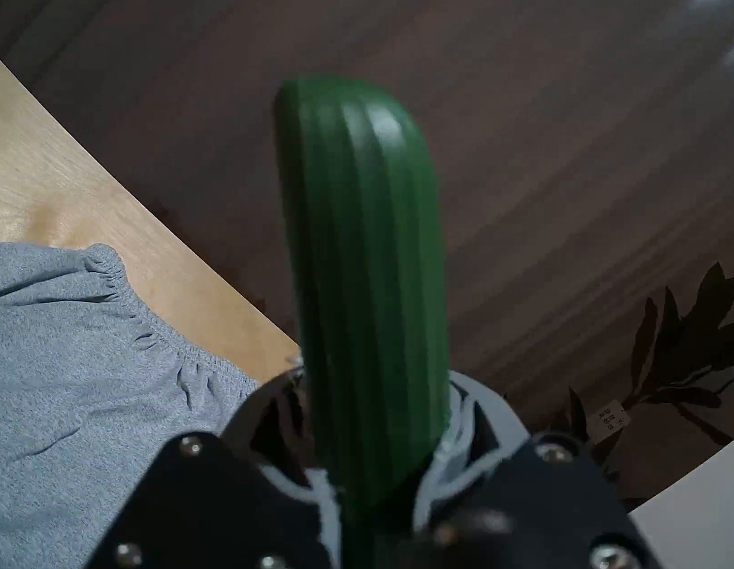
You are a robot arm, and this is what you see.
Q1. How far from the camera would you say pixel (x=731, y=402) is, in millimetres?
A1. Roughly 1237 mm.

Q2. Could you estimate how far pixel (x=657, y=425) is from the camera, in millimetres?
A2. 1159 mm or so.

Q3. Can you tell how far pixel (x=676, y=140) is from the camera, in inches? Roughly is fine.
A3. Depth: 44 in.

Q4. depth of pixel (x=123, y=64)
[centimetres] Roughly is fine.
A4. Estimated at 91 cm.

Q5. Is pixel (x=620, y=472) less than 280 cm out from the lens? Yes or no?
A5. yes

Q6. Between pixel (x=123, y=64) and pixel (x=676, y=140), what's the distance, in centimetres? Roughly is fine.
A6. I'd say 146 cm.

